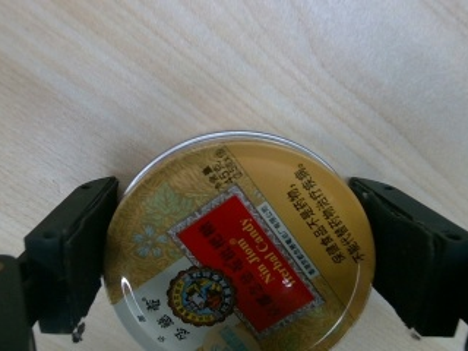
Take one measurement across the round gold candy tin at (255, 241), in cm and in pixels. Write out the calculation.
Actual size ≈ 5.9 cm
Edge pixels: (107, 241), (372, 241)
Apparent size = 372 - 107 = 265 px
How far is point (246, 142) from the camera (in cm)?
6.5
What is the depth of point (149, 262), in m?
0.07
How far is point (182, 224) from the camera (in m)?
0.07
